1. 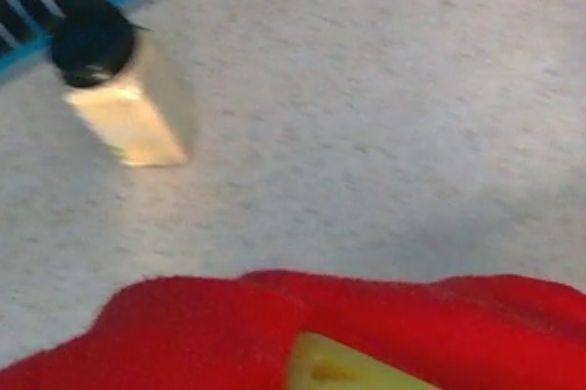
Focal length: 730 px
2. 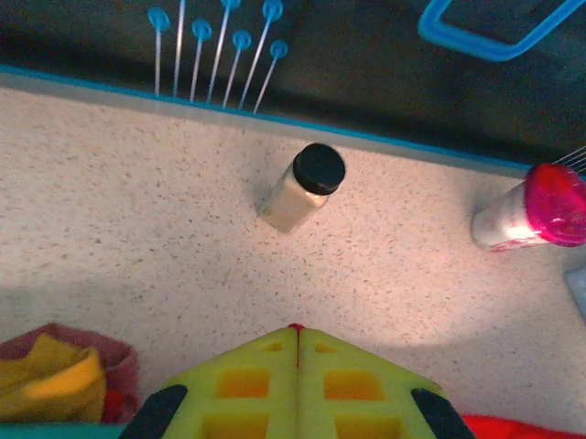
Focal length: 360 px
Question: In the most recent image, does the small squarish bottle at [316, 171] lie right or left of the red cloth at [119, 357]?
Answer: right

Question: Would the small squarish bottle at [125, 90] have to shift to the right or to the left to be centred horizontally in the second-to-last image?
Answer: right

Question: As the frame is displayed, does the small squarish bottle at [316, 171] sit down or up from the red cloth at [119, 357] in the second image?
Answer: up

